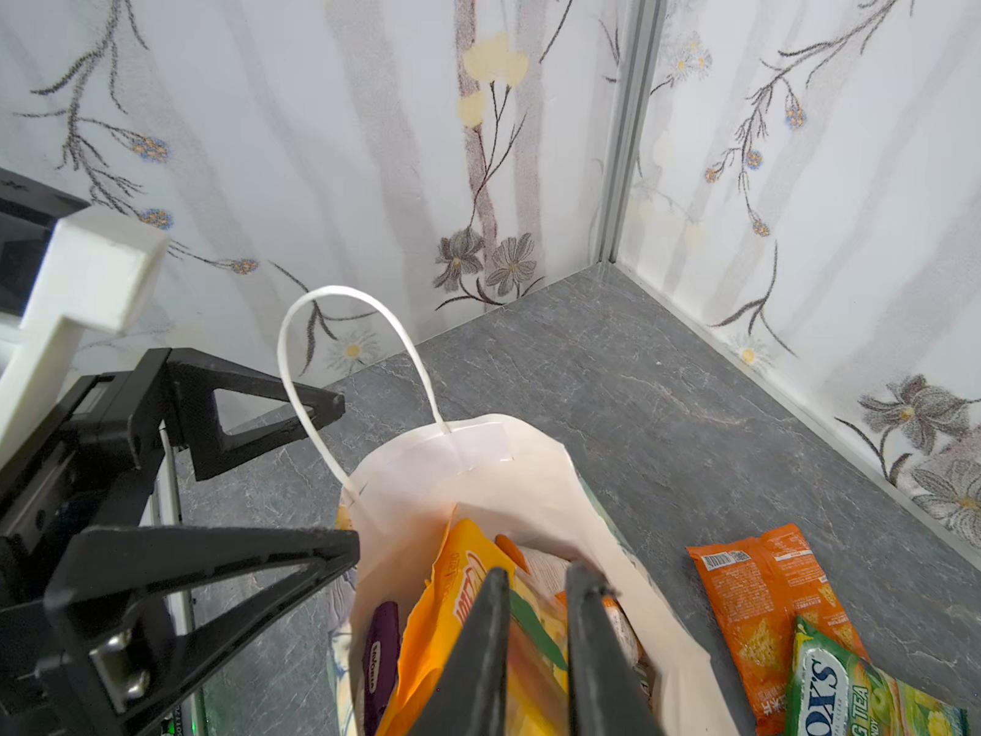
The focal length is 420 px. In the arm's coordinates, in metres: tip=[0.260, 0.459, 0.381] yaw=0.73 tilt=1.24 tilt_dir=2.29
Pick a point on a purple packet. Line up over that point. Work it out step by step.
Purple packet: pixel (380, 662)
Going straight down, the gripper lands at: (526, 706)
Offset right in the image ≈ -0.086 m
Offset up in the image ≈ 0.021 m
Image right, in the arm's axes = (cos(yaw), sin(yaw)) = (cos(0.73), sin(0.73)) = (0.745, 0.667)
Image up, in the arm's axes = (-sin(yaw), cos(yaw)) = (-0.667, 0.745)
Move = offset right · image right + offset up · image up = -0.086 · (0.745, 0.667) + 0.021 · (-0.667, 0.745) = (-0.078, -0.042) m
Target = tip + move = (0.260, 0.459) + (-0.078, -0.042) = (0.182, 0.417) m
Length of the move = √((-0.078)² + (-0.042)²) = 0.089 m
Already lined up (within 0.02 m)? 0.089 ≥ 0.02, so no
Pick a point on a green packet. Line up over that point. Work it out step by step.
Green packet: pixel (854, 687)
Going straight down, the gripper lands at: (526, 706)
Offset right in the image ≈ 0.283 m
Offset up in the image ≈ 0.023 m
Image right, in the arm's axes = (cos(yaw), sin(yaw)) = (cos(0.73), sin(0.73)) = (0.745, 0.667)
Image up, in the arm's axes = (-sin(yaw), cos(yaw)) = (-0.667, 0.745)
Move = offset right · image right + offset up · image up = 0.283 · (0.745, 0.667) + 0.023 · (-0.667, 0.745) = (0.195, 0.206) m
Target = tip + move = (0.260, 0.459) + (0.195, 0.206) = (0.455, 0.665) m
Length of the move = √(0.195² + 0.206²) = 0.284 m
Already lined up (within 0.02 m)? 0.284 ≥ 0.02, so no
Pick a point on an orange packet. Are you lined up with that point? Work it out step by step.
Orange packet: pixel (758, 606)
Going straight down, the gripper lands at: (526, 706)
Offset right in the image ≈ 0.225 m
Offset up in the image ≈ 0.085 m
Image right, in the arm's axes = (cos(yaw), sin(yaw)) = (cos(0.73), sin(0.73)) = (0.745, 0.667)
Image up, in the arm's axes = (-sin(yaw), cos(yaw)) = (-0.667, 0.745)
Move = offset right · image right + offset up · image up = 0.225 · (0.745, 0.667) + 0.085 · (-0.667, 0.745) = (0.111, 0.213) m
Target = tip + move = (0.260, 0.459) + (0.111, 0.213) = (0.371, 0.672) m
Length of the move = √(0.111² + 0.213²) = 0.240 m
Lined up (within 0.02 m)? 0.240 ≥ 0.02, so no
